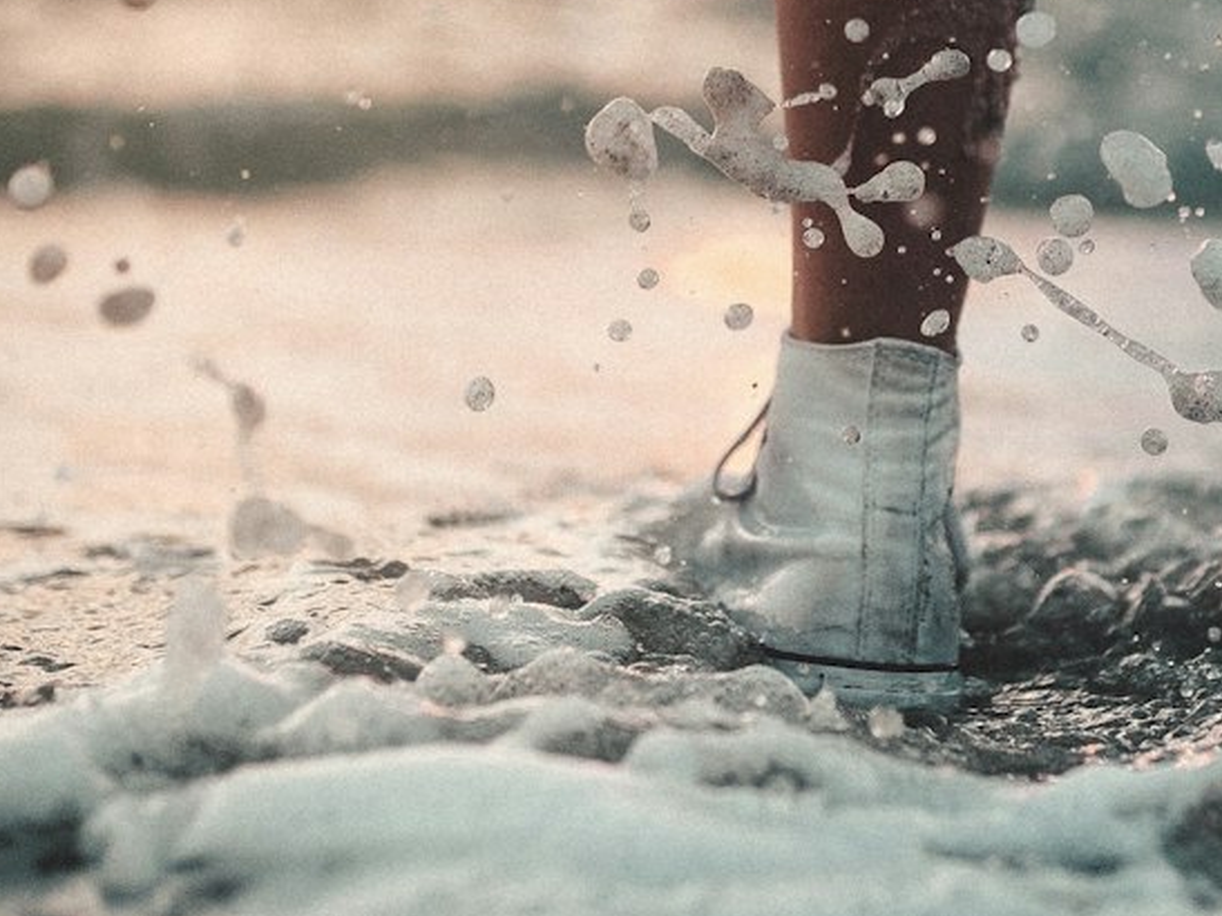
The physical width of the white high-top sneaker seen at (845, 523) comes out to 105 millimetres.
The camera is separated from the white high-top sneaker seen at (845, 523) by 1046 millimetres.
